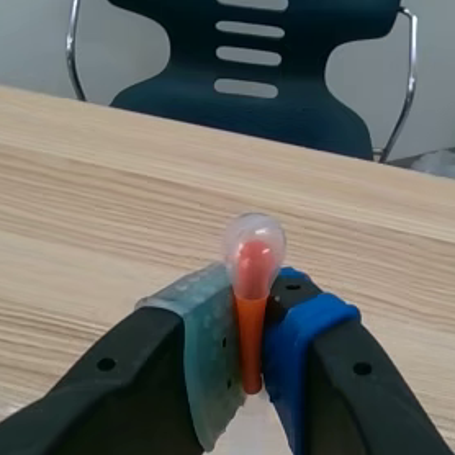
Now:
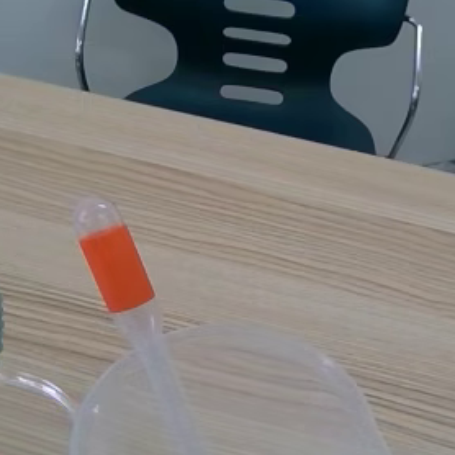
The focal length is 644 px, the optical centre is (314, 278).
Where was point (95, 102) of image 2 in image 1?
[84, 111]
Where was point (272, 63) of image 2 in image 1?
[266, 56]
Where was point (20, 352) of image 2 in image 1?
[11, 380]
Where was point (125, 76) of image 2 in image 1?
[117, 71]
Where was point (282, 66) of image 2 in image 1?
[276, 59]
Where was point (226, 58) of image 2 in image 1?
[220, 51]
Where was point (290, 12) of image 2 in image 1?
[283, 4]
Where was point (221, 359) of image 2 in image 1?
hidden
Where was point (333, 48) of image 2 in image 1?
[327, 40]
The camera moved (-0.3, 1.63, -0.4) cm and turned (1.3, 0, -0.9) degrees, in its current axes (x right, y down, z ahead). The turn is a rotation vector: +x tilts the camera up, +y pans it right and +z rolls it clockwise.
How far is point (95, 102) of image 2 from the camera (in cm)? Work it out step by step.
In image 1: (84, 111)
Lens distortion: small
With the camera's turn undone = (84, 111) rotated by (-1.3, 0, 0.9) degrees = (88, 123)
Disparity in y = 123 - 102 = 21 px
Pixels from centre = 123 - 278 = -155 px
Depth = (focal length · move down - pixels from centre · move ahead) / disparity = (644 · 1.63 - (-155) · (-0.4)) / 21 = (1049.72 - 62) / 21 = 987.72 / 21 = 47.0 cm
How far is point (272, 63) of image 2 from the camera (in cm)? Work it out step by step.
In image 1: (266, 56)
Lens distortion: small
With the camera's turn undone = (266, 56) rotated by (-1.3, 0, 0.9) degrees = (270, 72)
Disparity in y = 72 - 63 = 9 px, too small to triangulate
Depth ≈ 109.7 cm
